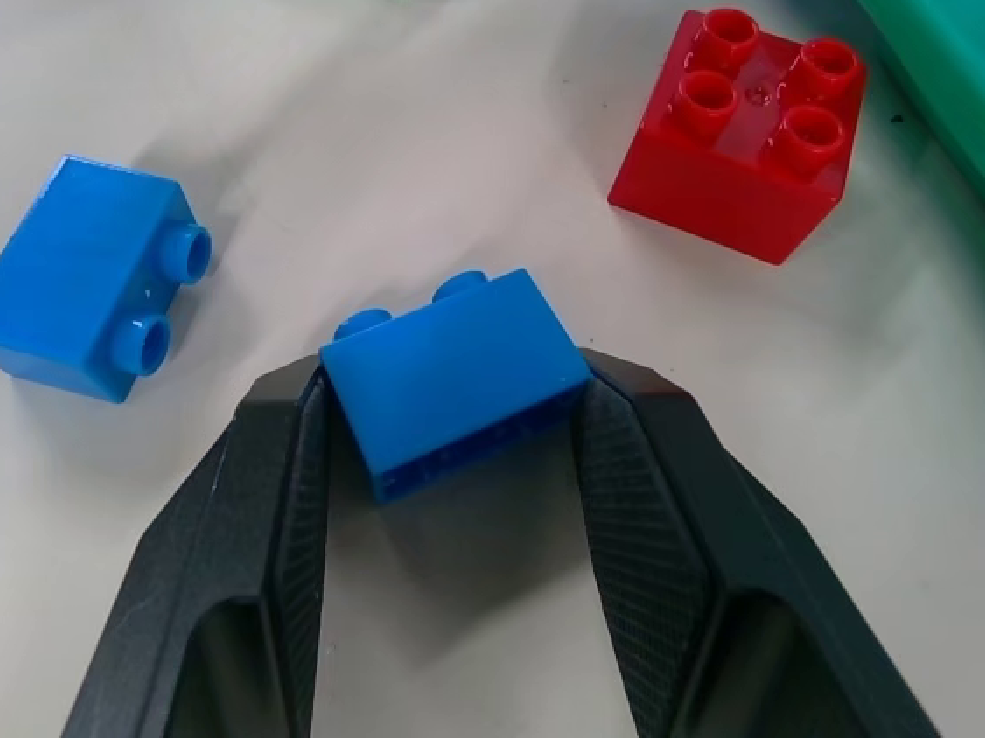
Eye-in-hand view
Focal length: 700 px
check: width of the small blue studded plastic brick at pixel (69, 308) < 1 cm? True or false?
False
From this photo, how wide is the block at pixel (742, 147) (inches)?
1.2 in or so.
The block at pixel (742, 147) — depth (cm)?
Around 10.4 cm.
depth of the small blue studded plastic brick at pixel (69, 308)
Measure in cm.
Maybe 9.1 cm.
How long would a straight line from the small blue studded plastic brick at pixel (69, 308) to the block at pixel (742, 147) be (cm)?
Close to 9.9 cm.
